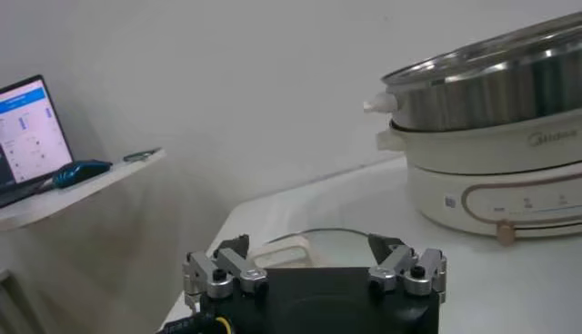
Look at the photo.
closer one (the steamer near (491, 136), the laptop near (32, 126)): The steamer.
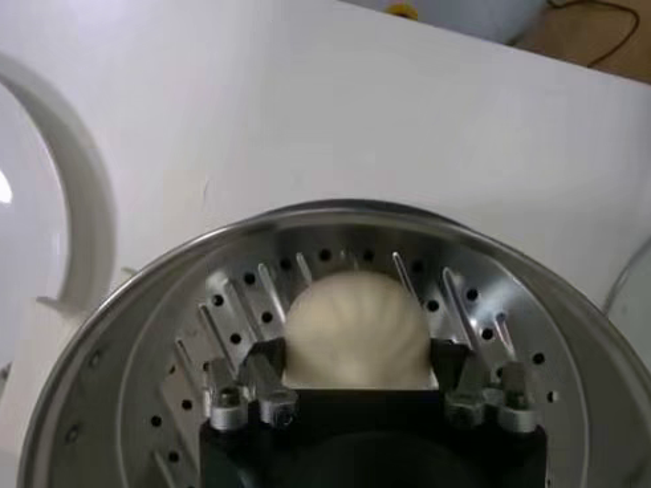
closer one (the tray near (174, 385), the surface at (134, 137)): The tray near (174, 385).
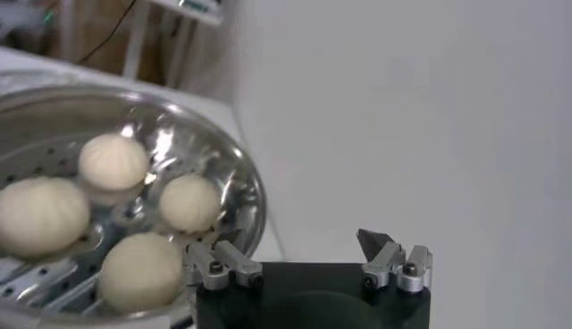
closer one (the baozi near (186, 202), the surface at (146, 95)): The baozi near (186, 202).
